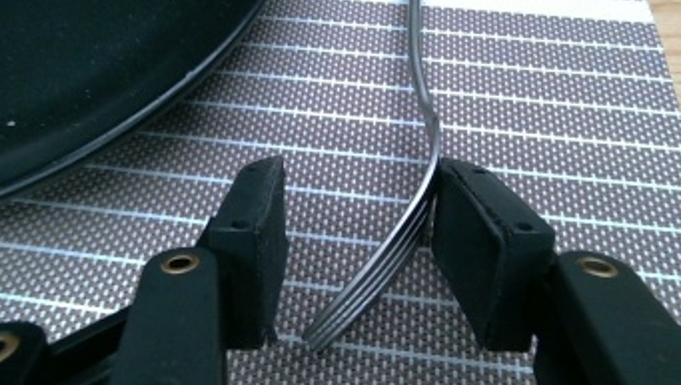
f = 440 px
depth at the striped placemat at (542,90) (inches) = 5.3
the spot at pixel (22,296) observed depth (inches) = 4.1
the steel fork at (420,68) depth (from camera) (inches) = 5.3
